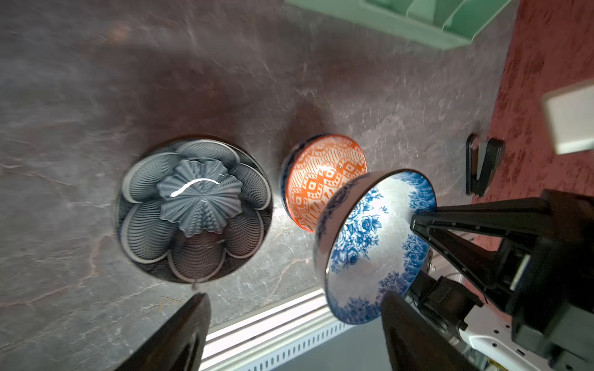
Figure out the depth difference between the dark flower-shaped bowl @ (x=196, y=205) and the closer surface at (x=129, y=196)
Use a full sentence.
The distance from the camera to the dark flower-shaped bowl @ (x=196, y=205) exceeds that to the surface at (x=129, y=196) by 57 mm.
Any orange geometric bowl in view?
yep
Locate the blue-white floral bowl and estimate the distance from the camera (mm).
(x=372, y=244), 202 mm
